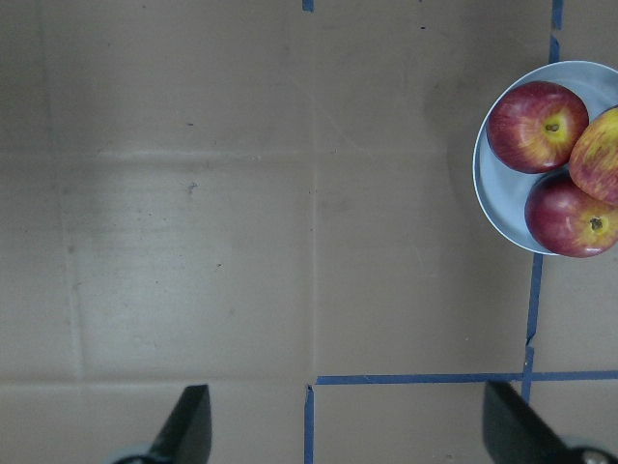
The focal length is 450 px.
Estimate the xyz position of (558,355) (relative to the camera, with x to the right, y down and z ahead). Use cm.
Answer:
(26.9, 13.1, 48.3)

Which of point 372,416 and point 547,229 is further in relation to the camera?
point 372,416

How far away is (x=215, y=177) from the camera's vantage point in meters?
0.440

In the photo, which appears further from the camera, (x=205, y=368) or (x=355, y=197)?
(x=205, y=368)

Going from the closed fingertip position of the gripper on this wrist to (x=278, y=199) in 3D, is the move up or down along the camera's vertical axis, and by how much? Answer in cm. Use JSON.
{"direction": "up", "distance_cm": 9.2}

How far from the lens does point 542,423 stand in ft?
0.385

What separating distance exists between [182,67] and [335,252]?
0.757 feet

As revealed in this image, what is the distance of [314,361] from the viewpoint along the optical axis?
0.478 meters

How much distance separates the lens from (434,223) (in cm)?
45.3

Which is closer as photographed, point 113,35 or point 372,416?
point 113,35

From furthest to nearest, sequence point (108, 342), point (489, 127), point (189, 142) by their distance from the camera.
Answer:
1. point (108, 342)
2. point (189, 142)
3. point (489, 127)

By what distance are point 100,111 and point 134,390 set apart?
0.946ft

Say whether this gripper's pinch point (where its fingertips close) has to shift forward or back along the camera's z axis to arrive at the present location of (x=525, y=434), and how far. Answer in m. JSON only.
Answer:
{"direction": "back", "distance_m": 0.045}

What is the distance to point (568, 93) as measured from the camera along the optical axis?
36.9 centimetres

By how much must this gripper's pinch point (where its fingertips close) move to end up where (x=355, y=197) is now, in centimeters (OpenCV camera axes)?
(3.3, -9.4, 28.6)

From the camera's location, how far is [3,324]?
1.515 ft

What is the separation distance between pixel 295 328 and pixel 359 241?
113 millimetres

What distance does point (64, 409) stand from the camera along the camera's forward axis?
1.575 ft

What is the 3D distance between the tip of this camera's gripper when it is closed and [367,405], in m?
0.357

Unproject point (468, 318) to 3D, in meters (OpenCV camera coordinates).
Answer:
(0.167, 0.090, 0.473)

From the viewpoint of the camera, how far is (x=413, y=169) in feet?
1.453

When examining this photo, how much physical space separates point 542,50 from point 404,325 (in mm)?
300

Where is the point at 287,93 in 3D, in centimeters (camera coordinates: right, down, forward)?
(-2.2, -13.3, 42.7)

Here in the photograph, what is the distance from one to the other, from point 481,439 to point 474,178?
0.295 meters

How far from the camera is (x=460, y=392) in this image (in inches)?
19.27

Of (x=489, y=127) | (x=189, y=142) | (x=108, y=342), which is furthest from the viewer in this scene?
(x=108, y=342)

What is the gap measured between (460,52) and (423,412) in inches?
14.73
